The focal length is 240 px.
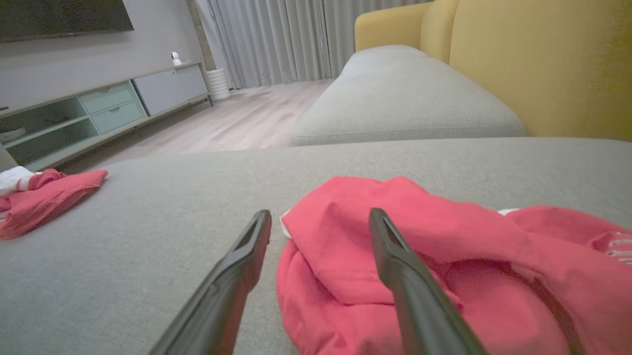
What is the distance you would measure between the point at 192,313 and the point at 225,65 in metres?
4.36

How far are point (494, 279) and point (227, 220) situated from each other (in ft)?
0.75

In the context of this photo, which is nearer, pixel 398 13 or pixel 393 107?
pixel 393 107

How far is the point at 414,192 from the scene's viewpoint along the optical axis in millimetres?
170

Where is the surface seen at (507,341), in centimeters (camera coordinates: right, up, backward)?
(7.6, -5.8, -9.3)

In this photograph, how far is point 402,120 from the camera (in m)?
0.55

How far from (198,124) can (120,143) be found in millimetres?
687

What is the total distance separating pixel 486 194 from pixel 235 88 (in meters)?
4.27

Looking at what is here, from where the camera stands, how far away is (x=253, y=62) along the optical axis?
11.780ft

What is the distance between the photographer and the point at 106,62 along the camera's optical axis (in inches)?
81.17

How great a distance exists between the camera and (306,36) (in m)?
3.25

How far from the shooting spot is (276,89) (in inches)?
128.62

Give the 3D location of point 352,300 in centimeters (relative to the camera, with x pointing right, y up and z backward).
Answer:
(1.9, -5.5, -13.0)

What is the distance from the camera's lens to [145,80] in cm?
204.5

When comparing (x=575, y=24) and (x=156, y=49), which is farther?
(x=156, y=49)

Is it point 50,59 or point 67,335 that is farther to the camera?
point 50,59

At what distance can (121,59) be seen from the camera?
7.172ft

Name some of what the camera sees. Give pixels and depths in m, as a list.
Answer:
- low cabinet (98, 108): 1.720 m
